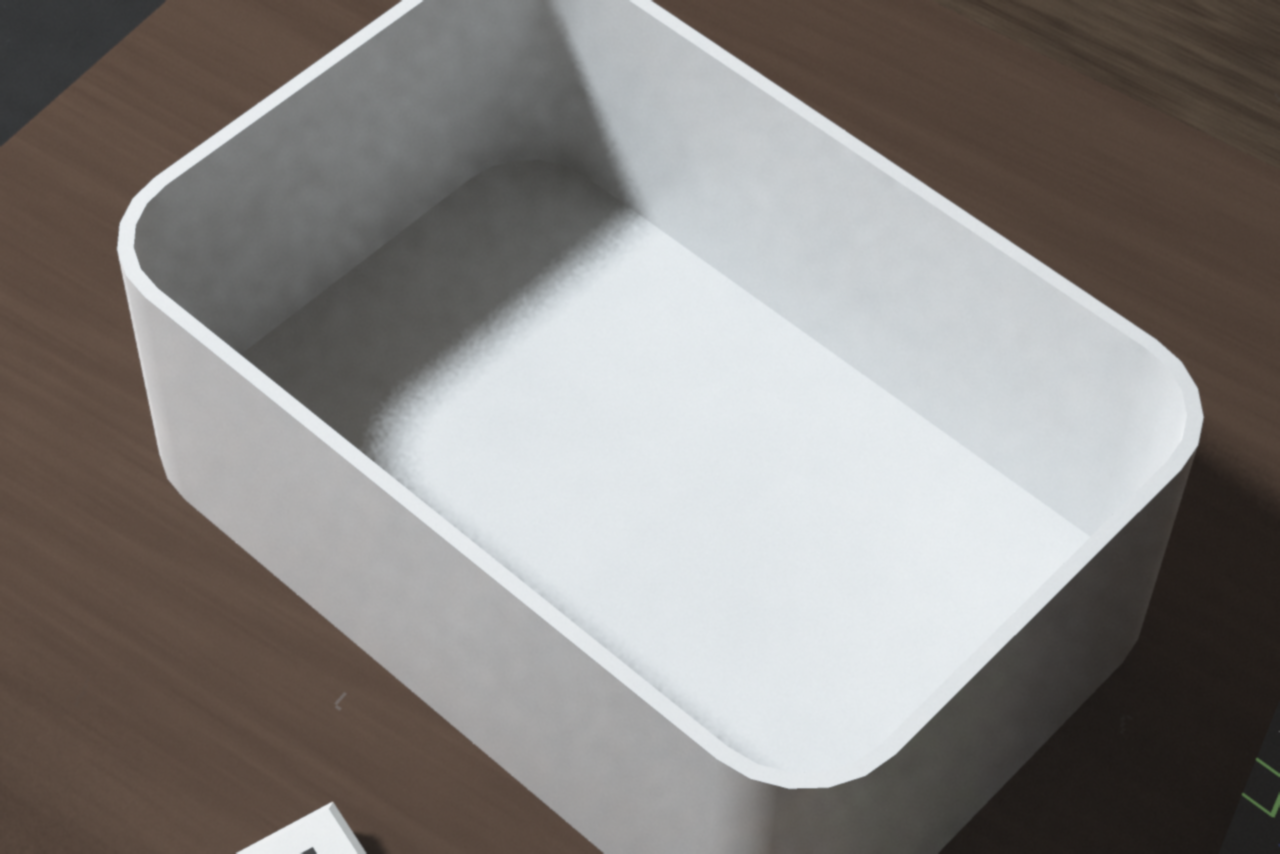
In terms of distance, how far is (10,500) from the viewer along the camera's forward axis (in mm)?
633

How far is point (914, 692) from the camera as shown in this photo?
0.604m

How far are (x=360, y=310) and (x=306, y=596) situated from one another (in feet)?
0.270

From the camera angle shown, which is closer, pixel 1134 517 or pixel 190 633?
pixel 1134 517

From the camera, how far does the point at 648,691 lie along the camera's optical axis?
0.520 meters

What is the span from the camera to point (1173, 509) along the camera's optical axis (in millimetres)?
570

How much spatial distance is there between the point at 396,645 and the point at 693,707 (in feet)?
0.217

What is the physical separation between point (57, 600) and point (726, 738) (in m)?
0.154

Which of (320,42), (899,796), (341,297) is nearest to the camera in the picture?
(899,796)

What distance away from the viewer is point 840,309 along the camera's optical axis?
64.6 cm

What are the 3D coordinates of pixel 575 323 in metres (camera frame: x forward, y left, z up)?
(0.664, 0.016, 0.025)

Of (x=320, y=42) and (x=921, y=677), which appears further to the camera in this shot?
(x=320, y=42)

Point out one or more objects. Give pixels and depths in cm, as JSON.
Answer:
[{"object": "bin", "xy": [656, 426], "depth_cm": 64.6}]

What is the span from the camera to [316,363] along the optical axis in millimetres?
655

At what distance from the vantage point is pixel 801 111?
0.610 metres

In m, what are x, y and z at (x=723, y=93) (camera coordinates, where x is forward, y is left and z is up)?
(0.625, -0.019, 0.076)

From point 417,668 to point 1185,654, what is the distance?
0.171 metres

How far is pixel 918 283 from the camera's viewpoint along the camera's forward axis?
0.616 m
